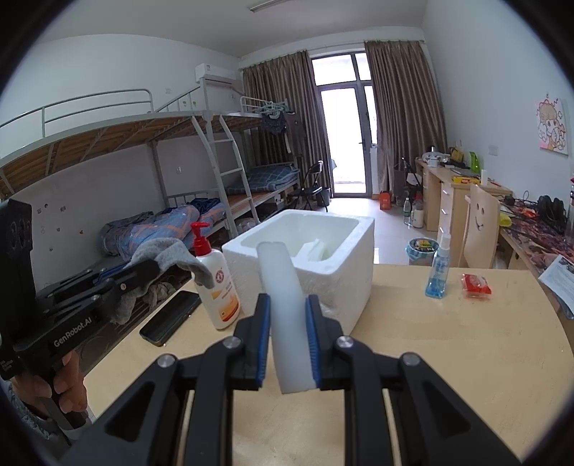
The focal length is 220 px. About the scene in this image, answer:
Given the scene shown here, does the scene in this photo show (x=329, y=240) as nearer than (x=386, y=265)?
Yes

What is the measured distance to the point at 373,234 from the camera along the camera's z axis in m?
0.333

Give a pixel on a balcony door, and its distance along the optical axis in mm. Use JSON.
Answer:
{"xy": [343, 143], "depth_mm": 3362}

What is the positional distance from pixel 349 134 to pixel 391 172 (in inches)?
38.77

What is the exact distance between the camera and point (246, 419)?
0.212 metres

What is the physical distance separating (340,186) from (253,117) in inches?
78.79

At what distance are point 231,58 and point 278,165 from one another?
2410mm

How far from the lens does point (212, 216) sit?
180.8 cm

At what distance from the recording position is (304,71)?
2828mm

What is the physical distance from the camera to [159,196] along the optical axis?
2284 millimetres

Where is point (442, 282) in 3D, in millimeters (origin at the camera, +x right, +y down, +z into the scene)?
(290, 71, 333)

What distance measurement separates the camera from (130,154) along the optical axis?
1833 mm

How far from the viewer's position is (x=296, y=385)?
0.308 feet

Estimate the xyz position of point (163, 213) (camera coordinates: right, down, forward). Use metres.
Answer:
(-1.338, -0.333, 2.078)

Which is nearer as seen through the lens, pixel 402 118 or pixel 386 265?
pixel 386 265

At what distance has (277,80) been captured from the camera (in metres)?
3.024

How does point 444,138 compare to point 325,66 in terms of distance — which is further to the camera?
point 325,66

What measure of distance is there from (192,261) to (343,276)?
0.158 meters
